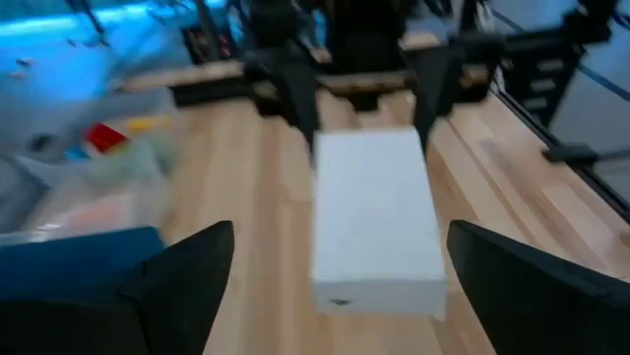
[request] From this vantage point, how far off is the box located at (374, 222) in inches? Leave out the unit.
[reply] 6.1
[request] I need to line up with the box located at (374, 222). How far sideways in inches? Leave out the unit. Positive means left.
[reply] -0.7
